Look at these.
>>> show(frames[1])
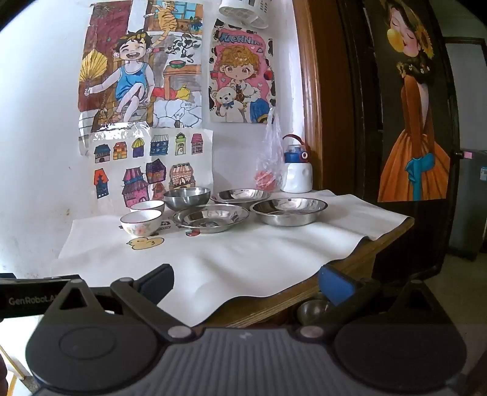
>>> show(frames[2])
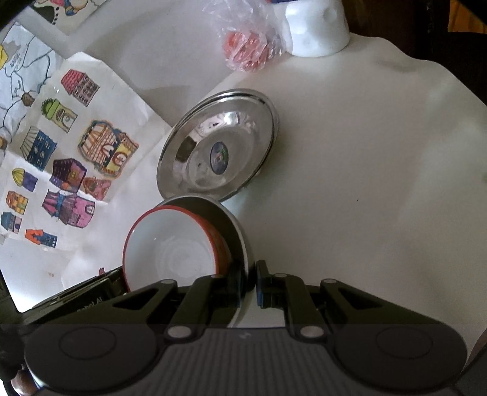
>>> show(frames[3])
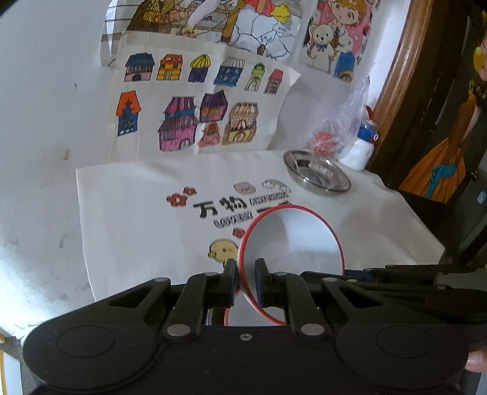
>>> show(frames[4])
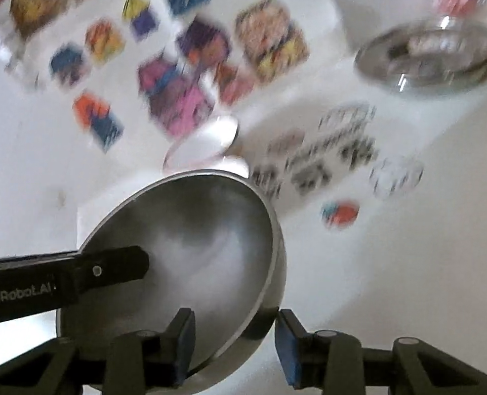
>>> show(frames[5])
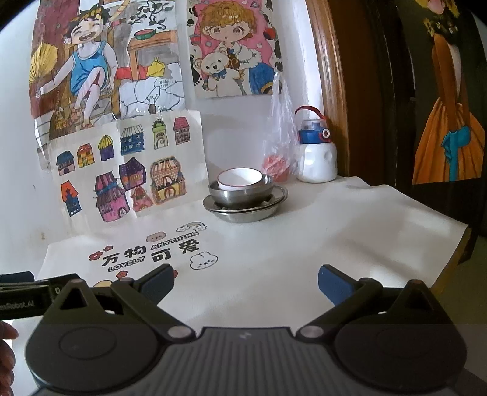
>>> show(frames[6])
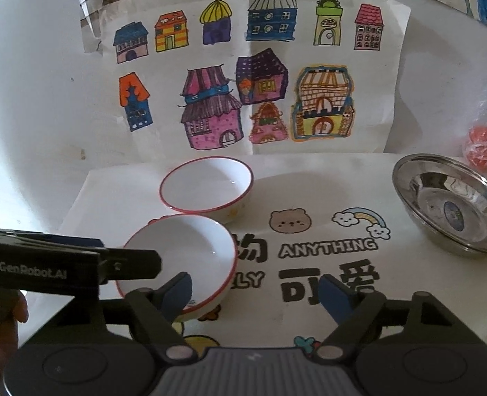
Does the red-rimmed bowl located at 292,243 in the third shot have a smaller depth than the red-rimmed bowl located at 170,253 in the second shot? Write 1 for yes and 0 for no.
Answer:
0
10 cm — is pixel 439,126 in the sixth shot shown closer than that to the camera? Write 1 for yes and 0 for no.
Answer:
0
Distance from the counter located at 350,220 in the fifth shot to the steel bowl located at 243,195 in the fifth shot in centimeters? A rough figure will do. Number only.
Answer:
19
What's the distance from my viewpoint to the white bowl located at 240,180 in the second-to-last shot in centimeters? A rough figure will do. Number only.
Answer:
44
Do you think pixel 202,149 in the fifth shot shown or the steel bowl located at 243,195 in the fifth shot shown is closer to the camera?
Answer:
steel bowl located at 243,195 in the fifth shot shown
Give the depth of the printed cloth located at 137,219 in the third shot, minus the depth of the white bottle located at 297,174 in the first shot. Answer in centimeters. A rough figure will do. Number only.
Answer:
-42
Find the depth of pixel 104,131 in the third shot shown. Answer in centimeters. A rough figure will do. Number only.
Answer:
33
